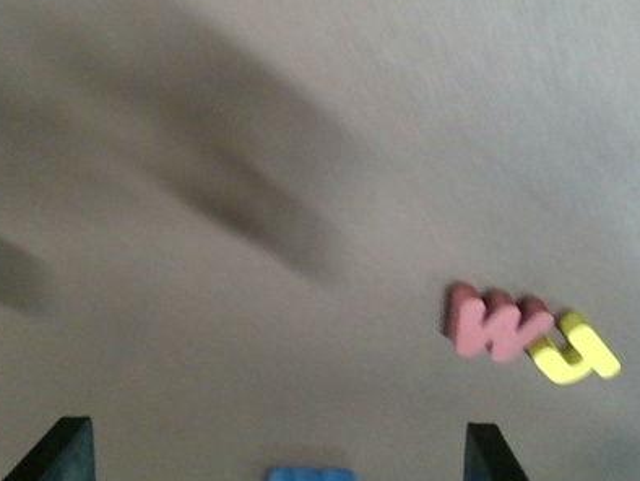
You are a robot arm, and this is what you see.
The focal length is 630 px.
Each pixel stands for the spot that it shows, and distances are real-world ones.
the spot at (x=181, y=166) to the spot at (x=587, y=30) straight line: 4.5 in
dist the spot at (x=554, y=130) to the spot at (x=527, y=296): 2.4 in
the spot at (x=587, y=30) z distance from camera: 6.4 in
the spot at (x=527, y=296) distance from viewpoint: 8.4 in
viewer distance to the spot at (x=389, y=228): 7.5 in
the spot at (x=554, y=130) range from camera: 7.1 in
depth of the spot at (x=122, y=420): 8.7 in
